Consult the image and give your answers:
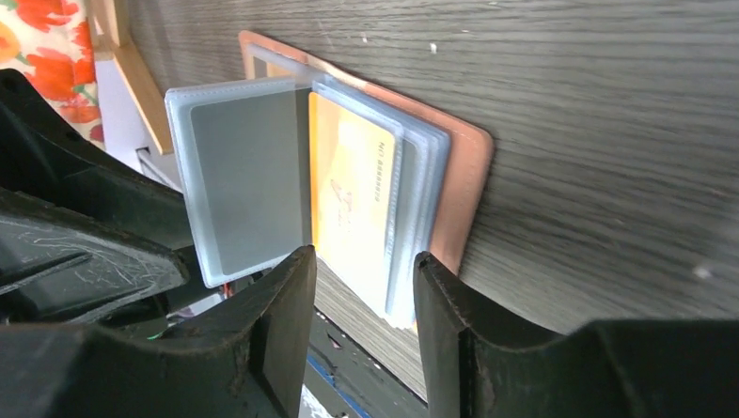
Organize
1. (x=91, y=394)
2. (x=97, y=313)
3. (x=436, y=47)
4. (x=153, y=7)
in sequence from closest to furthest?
(x=91, y=394)
(x=436, y=47)
(x=97, y=313)
(x=153, y=7)

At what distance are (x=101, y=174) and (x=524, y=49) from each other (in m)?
0.18

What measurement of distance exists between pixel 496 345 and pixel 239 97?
0.441ft

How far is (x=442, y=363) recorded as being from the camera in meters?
0.09

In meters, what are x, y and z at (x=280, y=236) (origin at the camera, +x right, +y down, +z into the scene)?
(-0.044, 0.013, 0.200)

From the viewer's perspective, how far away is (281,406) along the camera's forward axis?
93 millimetres

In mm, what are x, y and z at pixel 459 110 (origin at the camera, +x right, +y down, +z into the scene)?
(29, -32, 131)

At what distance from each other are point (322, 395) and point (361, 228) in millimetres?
204

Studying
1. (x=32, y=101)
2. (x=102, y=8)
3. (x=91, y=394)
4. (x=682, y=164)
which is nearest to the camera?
(x=91, y=394)

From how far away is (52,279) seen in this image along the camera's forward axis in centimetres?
15.7

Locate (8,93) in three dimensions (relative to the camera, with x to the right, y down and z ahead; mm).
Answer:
(-156, -50, 175)

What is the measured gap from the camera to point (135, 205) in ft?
0.61

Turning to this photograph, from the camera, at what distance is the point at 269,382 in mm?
81

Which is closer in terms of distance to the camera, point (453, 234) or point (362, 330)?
point (453, 234)

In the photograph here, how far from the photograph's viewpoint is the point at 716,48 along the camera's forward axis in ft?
0.26

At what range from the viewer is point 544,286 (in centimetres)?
12.8

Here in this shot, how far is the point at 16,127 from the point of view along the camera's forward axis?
0.17 m

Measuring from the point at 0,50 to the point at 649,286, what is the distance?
38.0 centimetres

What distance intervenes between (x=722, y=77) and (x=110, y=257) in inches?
7.40

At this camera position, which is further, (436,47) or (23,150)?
(23,150)

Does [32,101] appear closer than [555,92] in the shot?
No

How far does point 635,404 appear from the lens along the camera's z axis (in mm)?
32

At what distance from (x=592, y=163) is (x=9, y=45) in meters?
0.35
